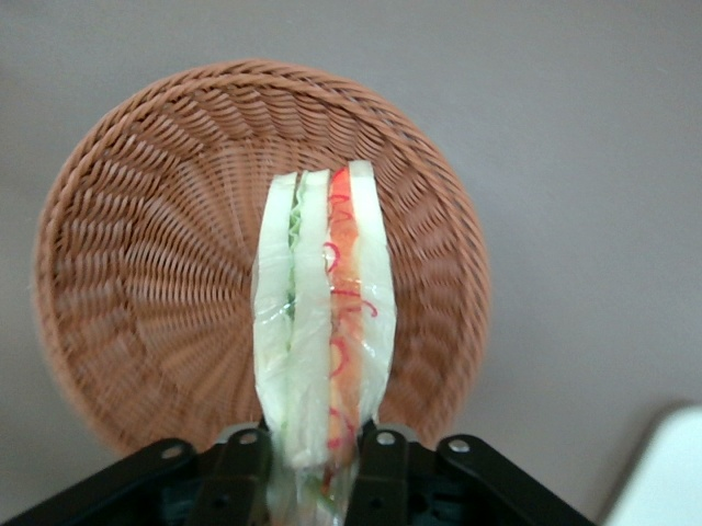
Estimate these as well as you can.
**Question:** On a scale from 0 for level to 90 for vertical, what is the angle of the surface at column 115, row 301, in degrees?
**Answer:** 58

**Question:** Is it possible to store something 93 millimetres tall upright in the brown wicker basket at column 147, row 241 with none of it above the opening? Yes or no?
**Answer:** no

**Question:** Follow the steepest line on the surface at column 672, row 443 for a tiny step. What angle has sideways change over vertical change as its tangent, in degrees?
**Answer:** 87

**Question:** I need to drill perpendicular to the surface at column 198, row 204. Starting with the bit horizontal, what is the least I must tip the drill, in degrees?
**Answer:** 87

